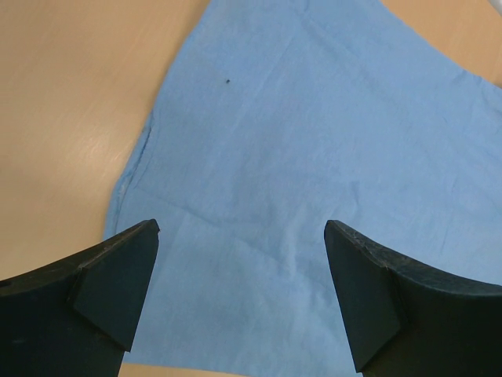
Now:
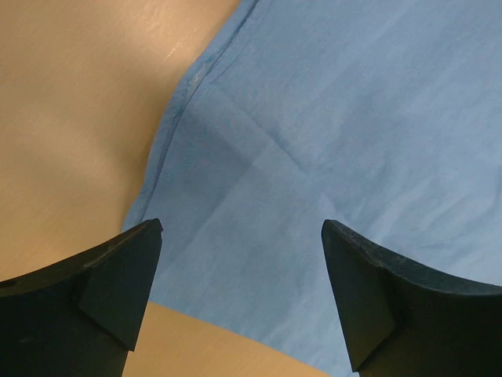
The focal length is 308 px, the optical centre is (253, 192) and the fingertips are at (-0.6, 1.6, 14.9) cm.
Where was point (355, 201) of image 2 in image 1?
[261, 235]
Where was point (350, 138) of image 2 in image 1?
[240, 195]
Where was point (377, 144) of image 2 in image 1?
[259, 193]
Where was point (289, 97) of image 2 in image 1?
[189, 181]
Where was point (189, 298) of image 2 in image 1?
[160, 350]
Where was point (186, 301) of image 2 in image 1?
[158, 353]
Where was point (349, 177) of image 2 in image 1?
[249, 220]
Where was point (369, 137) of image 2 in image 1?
[252, 190]
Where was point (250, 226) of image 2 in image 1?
[191, 277]
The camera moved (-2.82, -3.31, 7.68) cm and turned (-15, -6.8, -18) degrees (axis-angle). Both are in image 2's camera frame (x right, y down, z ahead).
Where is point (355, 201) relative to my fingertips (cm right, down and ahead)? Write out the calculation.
Match in image 1: (261, 235)
Lens distortion: small
Without the rotation = (261, 235) rotated by (15, 6.8, 18) degrees = (296, 161)
Parallax in x = 296 − 355 = -59 px
Pixels from centre = 296 − 253 = 43 px
Depth = (focal length × move right − pixels from centre × move ahead) ÷ parallax = (308 × (-2.82) − 43 × 7.68) ÷ (-59) = (-868.56 − 330.24) ÷ (-59) = -1198.8 ÷ (-59) = 20.3 cm
Right of the camera = (x − centre x) × depth ÷ focal length = (355 − 253) × 20.3 ÷ 308 = 6.7 cm
Down from the camera = (y − centre y) × depth ÷ focal length = (201 − 192) × 20.3 ÷ 308 = 0.6 cm
From the fingertips = (right, down, depth) − fingertips = (6.7, 0.6, 20.3) − (-0.6, 1.6, 14.9) = (7.3, -1.0, 5.4) cm
Would closing now pinch that exact spot? no
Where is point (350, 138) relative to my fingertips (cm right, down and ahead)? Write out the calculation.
Match in image 1: (240, 195)
Lens distortion: small
Without the rotation = (240, 195) rotated by (15, 6.8, 18) degrees = (289, 115)
Parallax in x = 289 − 350 = -61 px
Pixels from centre = 289 − 253 = 36 px
Depth = (focal length × move right − pixels from centre × move ahead) ÷ parallax = (308 × (-2.82) − 36 × 7.68) ÷ (-61) = (-868.56 − 276.48) ÷ (-61) = -1145.04 ÷ (-61) = 18.8 cm
Right of the camera = (x − centre x) × depth ÷ focal length = (350 − 253) × 18.8 ÷ 308 = 5.9 cm
Down from the camera = (y − centre y) × depth ÷ focal length = (138 − 192) × 18.8 ÷ 308 = -3.3 cm
From the fingertips = (right, down, depth) − fingertips = (5.9, -3.3, 18.8) − (-0.6, 1.6, 14.9) = (6.5, -4.9, 3.9) cm
Would closing now pinch that exact spot? no
